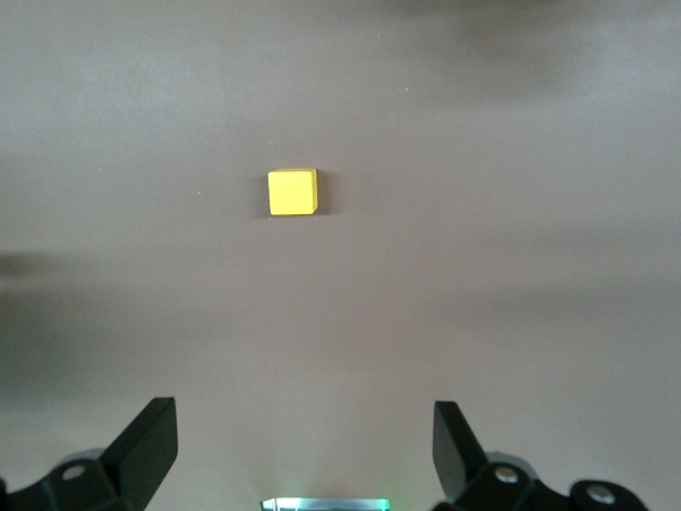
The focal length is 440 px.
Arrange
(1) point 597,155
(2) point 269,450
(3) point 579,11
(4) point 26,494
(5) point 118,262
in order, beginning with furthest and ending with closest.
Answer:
(2) point 269,450 > (5) point 118,262 > (1) point 597,155 > (3) point 579,11 > (4) point 26,494

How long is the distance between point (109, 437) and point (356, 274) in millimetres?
460

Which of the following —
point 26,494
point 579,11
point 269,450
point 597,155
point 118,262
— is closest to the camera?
point 26,494

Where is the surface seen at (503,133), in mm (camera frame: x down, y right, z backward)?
(-143, 191, -511)

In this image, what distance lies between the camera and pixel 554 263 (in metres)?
0.547

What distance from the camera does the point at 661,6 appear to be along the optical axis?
46.7 cm

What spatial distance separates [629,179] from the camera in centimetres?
51.6

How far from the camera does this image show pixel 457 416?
0.440ft

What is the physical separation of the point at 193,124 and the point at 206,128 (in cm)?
1.8

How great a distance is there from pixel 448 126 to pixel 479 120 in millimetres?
37

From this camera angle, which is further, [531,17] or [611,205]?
[611,205]

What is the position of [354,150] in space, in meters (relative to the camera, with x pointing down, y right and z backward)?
(-0.127, 0.016, -0.527)

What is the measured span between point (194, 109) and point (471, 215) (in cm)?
36.2

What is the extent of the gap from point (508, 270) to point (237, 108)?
38.9 centimetres

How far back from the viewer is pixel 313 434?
637 mm

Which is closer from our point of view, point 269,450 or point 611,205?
point 611,205

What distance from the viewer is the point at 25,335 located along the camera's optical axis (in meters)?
0.624

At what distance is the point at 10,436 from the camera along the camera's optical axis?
2.208 ft

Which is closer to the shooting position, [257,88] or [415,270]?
[257,88]

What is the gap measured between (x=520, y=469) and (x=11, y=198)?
679 mm

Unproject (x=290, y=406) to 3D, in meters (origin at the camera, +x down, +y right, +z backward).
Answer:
(0.215, -0.071, -0.626)

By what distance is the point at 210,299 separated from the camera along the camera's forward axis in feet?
1.939

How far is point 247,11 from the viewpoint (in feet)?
1.619
